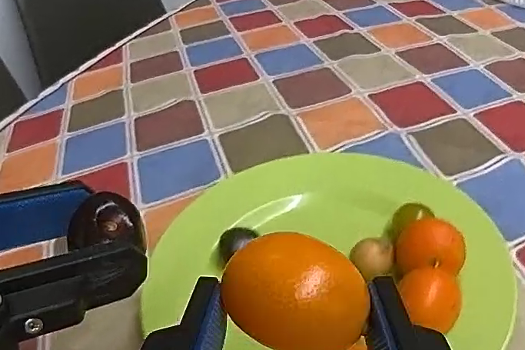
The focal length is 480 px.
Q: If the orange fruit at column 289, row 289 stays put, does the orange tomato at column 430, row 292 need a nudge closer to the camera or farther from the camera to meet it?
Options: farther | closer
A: closer
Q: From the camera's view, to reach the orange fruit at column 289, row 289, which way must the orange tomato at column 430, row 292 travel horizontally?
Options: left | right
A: left
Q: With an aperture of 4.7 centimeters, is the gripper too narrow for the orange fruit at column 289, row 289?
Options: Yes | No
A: No
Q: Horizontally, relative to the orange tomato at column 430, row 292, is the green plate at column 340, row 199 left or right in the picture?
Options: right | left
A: left
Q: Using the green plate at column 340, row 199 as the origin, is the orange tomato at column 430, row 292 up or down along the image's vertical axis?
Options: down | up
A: down
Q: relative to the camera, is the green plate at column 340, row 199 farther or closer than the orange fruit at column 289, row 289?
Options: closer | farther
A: farther
